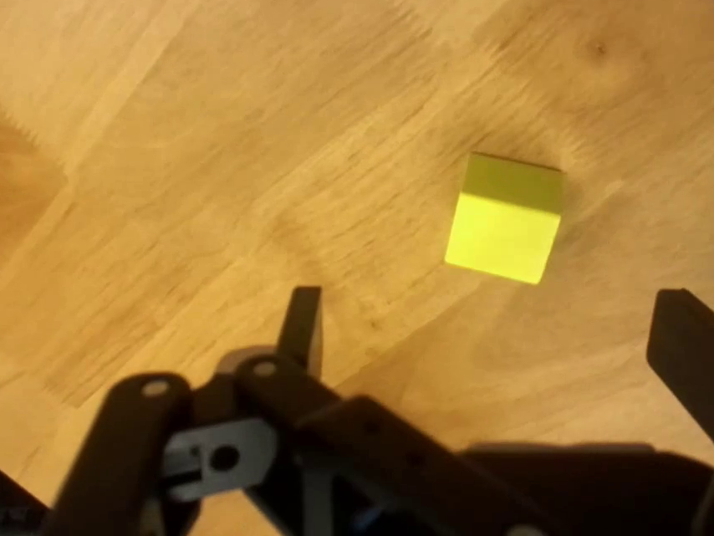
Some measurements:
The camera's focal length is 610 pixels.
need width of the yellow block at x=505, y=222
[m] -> I'd put it at 0.035 m.
